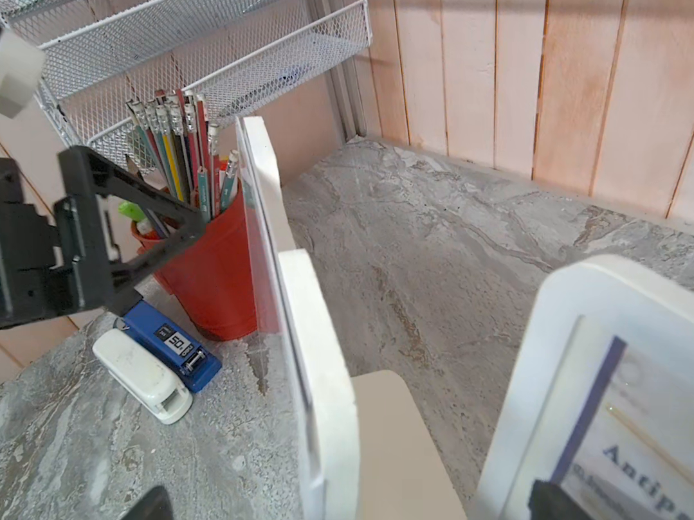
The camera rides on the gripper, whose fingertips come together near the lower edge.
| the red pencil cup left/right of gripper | left |
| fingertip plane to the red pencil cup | 25.1cm |
